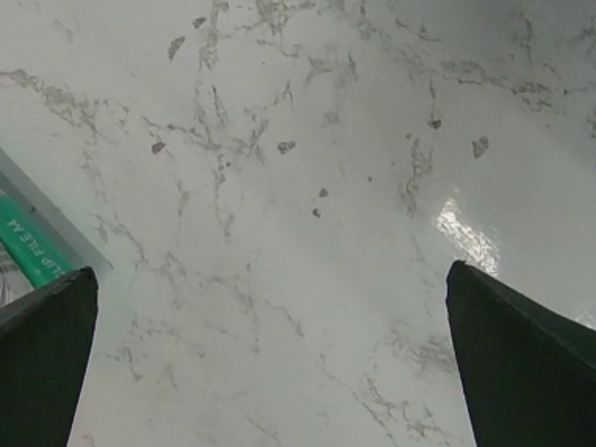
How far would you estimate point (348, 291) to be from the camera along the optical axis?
0.346 m

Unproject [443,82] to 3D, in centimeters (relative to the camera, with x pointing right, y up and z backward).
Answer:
(7.3, 7.1, -30.9)

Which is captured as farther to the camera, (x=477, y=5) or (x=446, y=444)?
(x=446, y=444)

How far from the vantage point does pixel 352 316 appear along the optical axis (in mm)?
348

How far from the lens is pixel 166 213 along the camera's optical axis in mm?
381

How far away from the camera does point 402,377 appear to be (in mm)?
343

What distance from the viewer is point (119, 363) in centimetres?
41.4

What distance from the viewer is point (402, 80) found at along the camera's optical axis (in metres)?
0.316

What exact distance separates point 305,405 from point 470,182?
0.163 m

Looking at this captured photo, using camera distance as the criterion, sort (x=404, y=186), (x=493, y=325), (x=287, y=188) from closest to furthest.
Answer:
(x=493, y=325)
(x=404, y=186)
(x=287, y=188)

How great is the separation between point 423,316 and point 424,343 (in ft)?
0.048

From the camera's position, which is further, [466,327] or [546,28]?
[546,28]

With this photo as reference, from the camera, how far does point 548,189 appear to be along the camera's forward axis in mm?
300

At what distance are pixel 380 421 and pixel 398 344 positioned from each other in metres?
0.048

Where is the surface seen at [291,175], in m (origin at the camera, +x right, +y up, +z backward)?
(-0.004, 0.027, -0.347)

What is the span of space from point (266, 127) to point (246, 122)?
0.043ft

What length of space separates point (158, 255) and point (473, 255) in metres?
0.191

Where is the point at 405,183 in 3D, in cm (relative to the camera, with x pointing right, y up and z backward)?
(5.7, 2.1, -32.4)

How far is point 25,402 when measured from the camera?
0.348ft

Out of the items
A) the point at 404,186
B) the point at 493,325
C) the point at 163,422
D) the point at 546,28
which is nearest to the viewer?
the point at 493,325

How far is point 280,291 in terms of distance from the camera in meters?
0.361

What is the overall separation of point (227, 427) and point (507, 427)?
0.304 meters

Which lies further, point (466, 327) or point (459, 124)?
point (459, 124)
